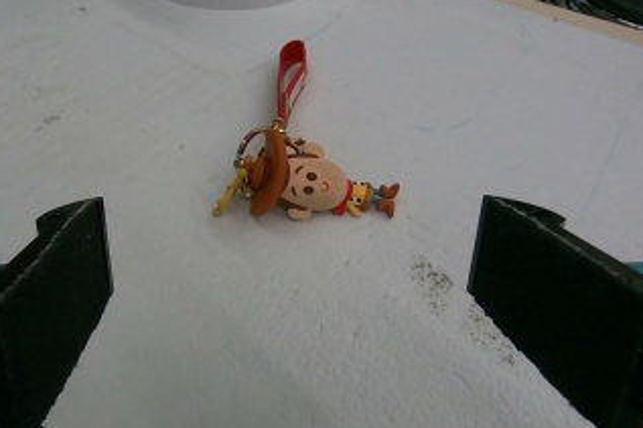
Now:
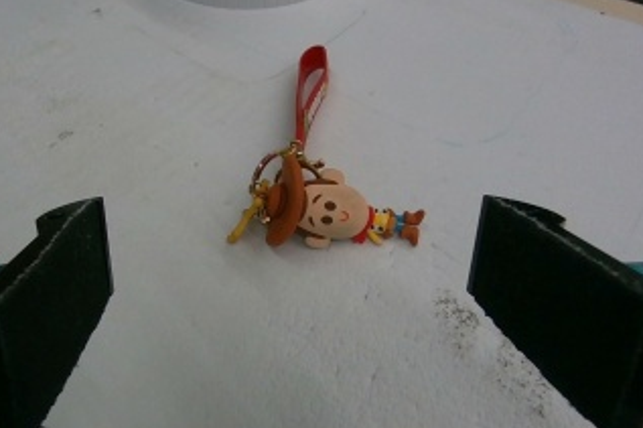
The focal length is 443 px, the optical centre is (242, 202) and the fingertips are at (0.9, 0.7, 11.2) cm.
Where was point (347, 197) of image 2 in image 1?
[328, 169]
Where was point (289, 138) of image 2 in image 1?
[271, 119]
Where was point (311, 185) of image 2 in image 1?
[293, 158]
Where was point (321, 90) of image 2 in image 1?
[300, 79]
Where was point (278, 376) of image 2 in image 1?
[264, 335]
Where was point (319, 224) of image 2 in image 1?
[301, 194]
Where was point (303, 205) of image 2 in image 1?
[285, 178]
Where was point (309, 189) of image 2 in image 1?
[291, 162]
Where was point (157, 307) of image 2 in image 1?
[144, 275]
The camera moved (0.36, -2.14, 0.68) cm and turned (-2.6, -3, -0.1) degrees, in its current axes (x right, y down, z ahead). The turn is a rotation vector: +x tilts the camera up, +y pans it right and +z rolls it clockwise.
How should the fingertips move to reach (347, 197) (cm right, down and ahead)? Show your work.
Same point in image 1: (328, 169)
Lens distortion: small
With the camera's turn undone = (328, 169) rotated by (2.6, 3, 0.1) degrees = (353, 148)
Disparity in y = 148 - 197 = -49 px
Pixels from centre = 148 - 202 = -54 px
Depth = (focal length · move down - pixels from centre · move ahead) / disparity = (443 · (-2.14) - (-54) · 0.68) / (-49) = (-948.02 - (-36.72)) / (-49) = -911.3 / (-49) = 18.6 cm
Right of the camera = (x - centre x) · depth / focal length = (347 - 242) · 18.6 / 443 = 4.4 cm
Down from the camera = (y - centre y) · depth / focal length = (197 - 202) · 18.6 / 443 = -0.2 cm
From the fingertips = (right, down, depth) - fingertips = (4.4, -0.2, 18.6) - (0.9, 0.7, 11.2) = (3.5, -0.9, 7.4) cm
Would the fingertips close on that exact spot? no
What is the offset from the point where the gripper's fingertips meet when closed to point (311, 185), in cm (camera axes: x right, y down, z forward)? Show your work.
Same point in image 1: (293, 158)
Lens distortion: small
With the camera's turn undone = (293, 158) rotated by (2.6, 3, 0.1) degrees = (317, 137)
Disparity in y = 137 - 185 = -48 px
Pixels from centre = 137 - 202 = -65 px
Depth = (focal length · move down - pixels from centre · move ahead) / disparity = (443 · (-2.14) - (-65) · 0.68) / (-48) = (-948.02 - (-44.2)) / (-48) = -903.82 / (-48) = 18.8 cm
Right of the camera = (x - centre x) · depth / focal length = (311 - 242) · 18.8 / 443 = 2.9 cm
Down from the camera = (y - centre y) · depth / focal length = (185 - 202) · 18.8 / 443 = -0.7 cm
From the fingertips = (right, down, depth) - fingertips = (2.9, -0.7, 18.8) - (0.9, 0.7, 11.2) = (2.0, -1.4, 7.6) cm
Would the fingertips close on that exact spot? no
